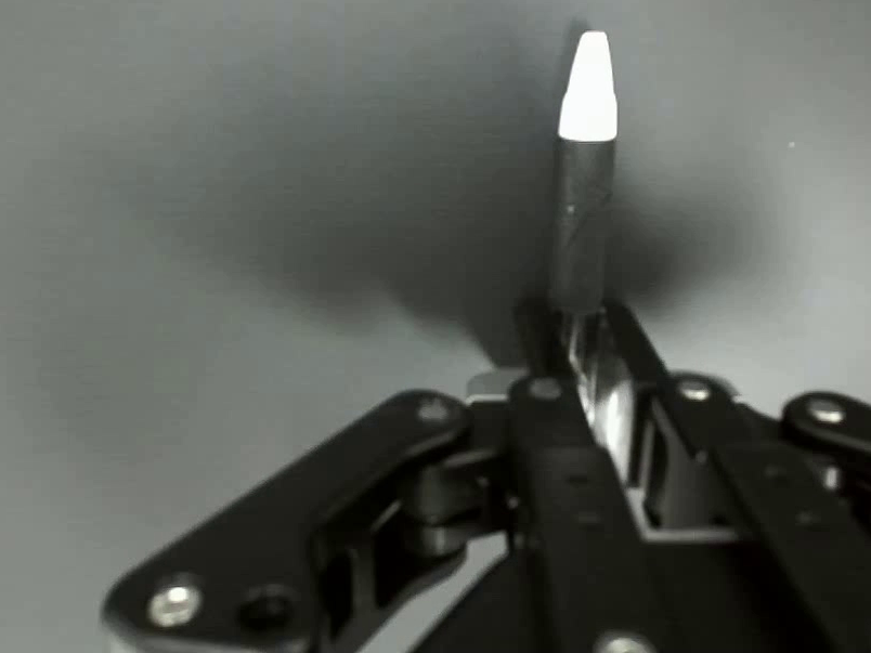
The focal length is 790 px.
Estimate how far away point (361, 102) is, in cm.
15.7
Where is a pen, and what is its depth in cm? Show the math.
Pixel: (584, 220)
Endpoints: (554, 221), (609, 224)
Size in pixels = √((609 − 554)² + (224 − 221)²) = 55 px
Physical size ≈ 1.1 cm
Distance = focal length × physical size ÷ size in pixels = 790 × 1.1 ÷ 55 = 15.8 cm
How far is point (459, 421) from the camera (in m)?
0.117
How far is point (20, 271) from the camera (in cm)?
16.7
